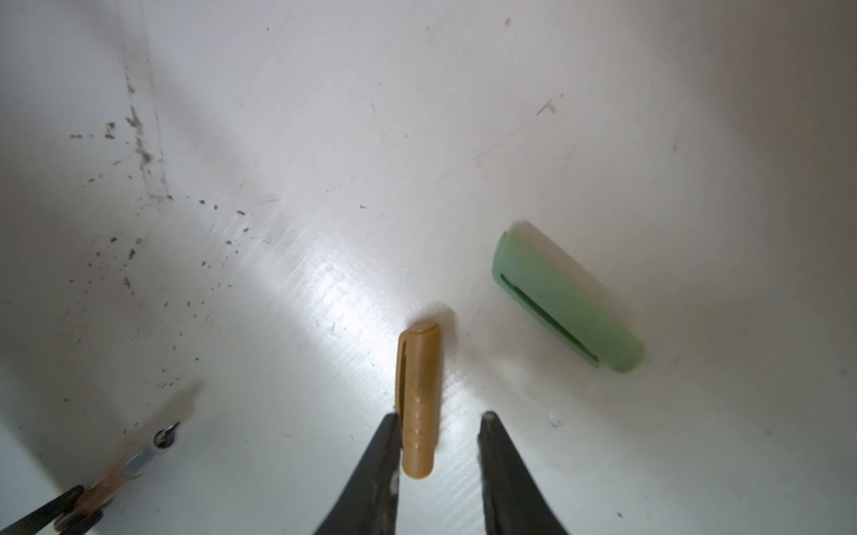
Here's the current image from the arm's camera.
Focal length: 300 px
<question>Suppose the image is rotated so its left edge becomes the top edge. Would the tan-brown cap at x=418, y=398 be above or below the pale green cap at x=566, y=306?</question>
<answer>above</answer>
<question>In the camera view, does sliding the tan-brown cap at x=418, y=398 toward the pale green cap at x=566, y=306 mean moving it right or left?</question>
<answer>right</answer>
